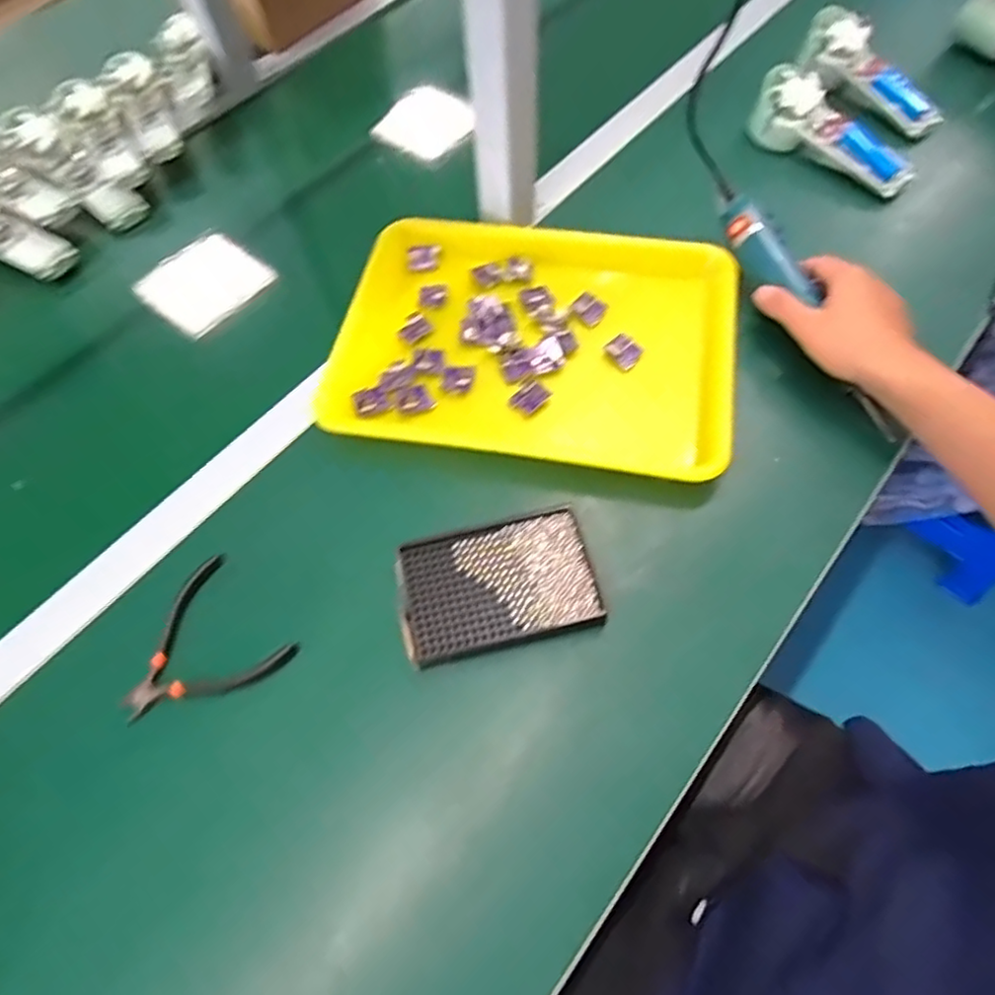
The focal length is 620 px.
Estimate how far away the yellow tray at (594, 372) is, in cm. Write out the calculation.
Opposite edges: (343, 319), (736, 375)
True size parallel to the image plane ≈ 34.6 cm
Size in pixels = √((736 − 343)² + (375 − 319)²) = 397 px
Distance from the camera = focal length × true size / size in pixels = 620 × 34.6 / 397 = 54.0 cm
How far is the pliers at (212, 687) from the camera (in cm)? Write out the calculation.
Opposite edges: (222, 555), (130, 723)
True size parallel to the image plane ≈ 13.6 cm
Size in pixels = √((222 − 130)² + (723 − 555)²) = 192 px
Distance from the camera = focal length × true size / size in pixels = 620 × 13.6 / 192 = 43.9 cm
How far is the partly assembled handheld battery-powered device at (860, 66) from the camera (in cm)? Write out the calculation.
Opposite edges: (811, 20), (936, 126)
True size parallel to the image plane ≈ 18.1 cm
Size in pixels = √((936 − 811)² + (126 − 20)²) = 164 px
Distance from the camera = focal length × true size / size in pixels = 620 × 18.1 / 164 = 68.4 cm
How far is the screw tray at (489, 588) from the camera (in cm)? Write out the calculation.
Opposite edges: (400, 616), (593, 566)
True size parallel to the image plane ≈ 14.3 cm
Size in pixels = √((593 − 400)² + (616 − 566)²) = 199 px
Distance from the camera = focal length × true size / size in pixels = 620 × 14.3 / 199 = 44.6 cm
